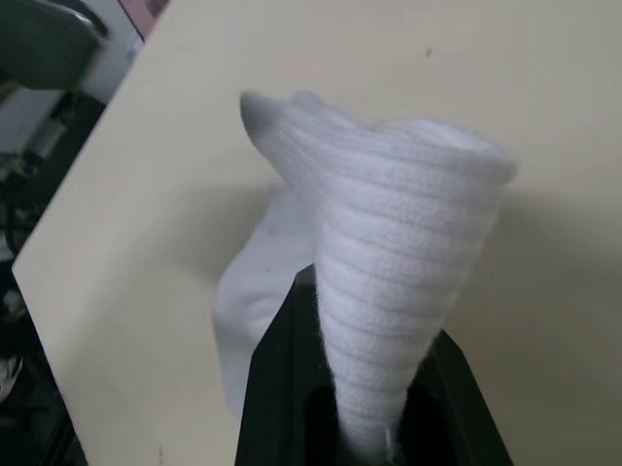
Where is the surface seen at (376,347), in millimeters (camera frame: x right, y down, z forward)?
(9, 17, 55)

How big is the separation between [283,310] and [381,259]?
0.97 inches

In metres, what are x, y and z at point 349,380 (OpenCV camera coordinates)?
(0.006, 0.022, 0.057)

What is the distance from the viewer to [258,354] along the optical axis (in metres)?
0.064

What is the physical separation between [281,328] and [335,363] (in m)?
0.013

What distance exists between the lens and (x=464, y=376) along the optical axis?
0.207ft

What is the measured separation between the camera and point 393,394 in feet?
0.186

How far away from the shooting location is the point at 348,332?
57mm

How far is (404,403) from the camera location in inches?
2.34

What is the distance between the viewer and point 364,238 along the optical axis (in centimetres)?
5.6

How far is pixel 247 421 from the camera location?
55 millimetres

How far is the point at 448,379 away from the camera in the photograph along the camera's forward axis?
0.061 meters

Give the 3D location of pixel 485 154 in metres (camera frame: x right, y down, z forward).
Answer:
(0.023, -0.010, 0.049)

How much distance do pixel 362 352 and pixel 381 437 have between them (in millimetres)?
14

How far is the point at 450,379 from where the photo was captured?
61mm

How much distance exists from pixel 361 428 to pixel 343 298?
20mm
